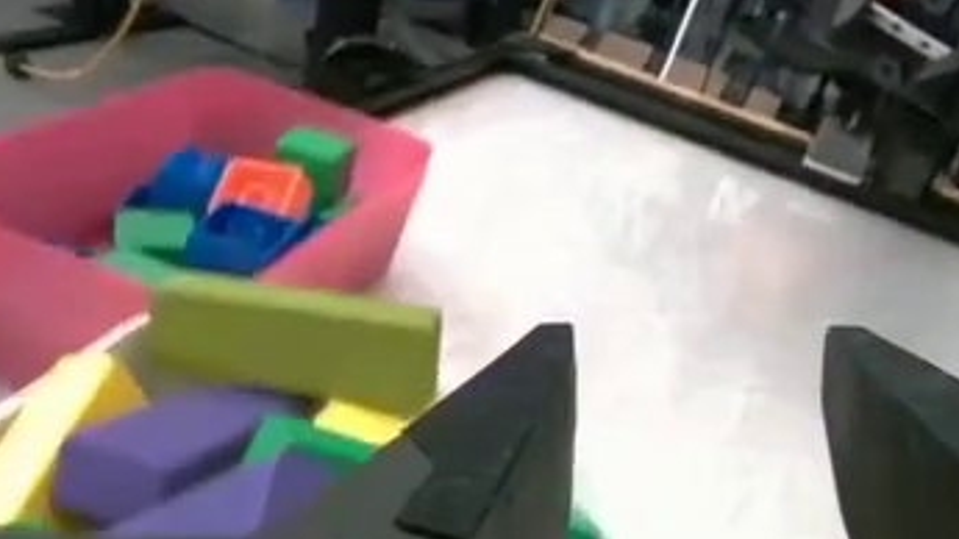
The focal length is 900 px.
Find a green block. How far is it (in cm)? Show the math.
Pixel: (304, 343)
Edge pixels: (151, 318), (438, 366)
Span in pixels = sqrt((438 - 151)**2 + (366 - 318)**2) = 291 px
Real span ~ 7.7 cm
Depth = focal length * real span / span in pixels = 900 * 7.7 / 291 = 23.8 cm
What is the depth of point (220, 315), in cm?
23.4
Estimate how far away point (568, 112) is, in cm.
71.0
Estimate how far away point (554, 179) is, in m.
0.577
